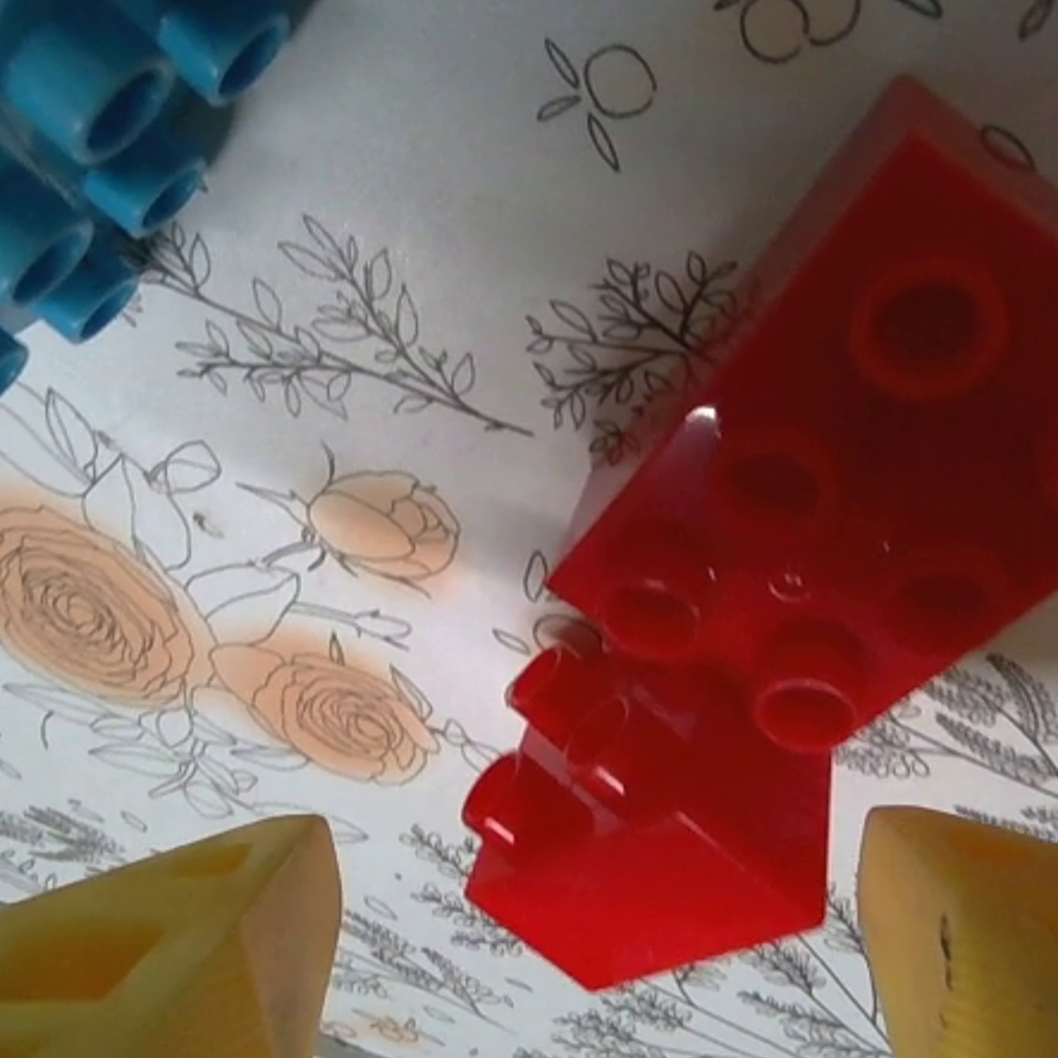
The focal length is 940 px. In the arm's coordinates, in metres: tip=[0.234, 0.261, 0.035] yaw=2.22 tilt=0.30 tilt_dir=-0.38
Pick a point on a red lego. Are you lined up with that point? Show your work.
Red lego: pixel (653, 832)
Going straight down, the gripper lands at: (599, 853)
Offset right in the image: about 0.006 m
Offset up in the image: about 0.013 m
Image right, in the arm's axes = (cos(yaw), sin(yaw)) = (cos(2.22), sin(2.22)) = (-0.605, 0.797)
Image up, in the arm's axes = (-sin(yaw), cos(yaw)) = (-0.797, -0.605)
Move = offset right * image right + offset up * image up = 0.006 * (-0.605, 0.797) + 0.013 * (-0.797, -0.605) = (-0.014, -0.003) m
Target = tip + move = (0.234, 0.261) + (-0.014, -0.003) = (0.220, 0.258) m
Distance to move = sqrt((-0.014)^2 + (-0.003)^2) = 0.014 m
Lined up (within 0.02 m)? 0.014 < 0.02, so yes
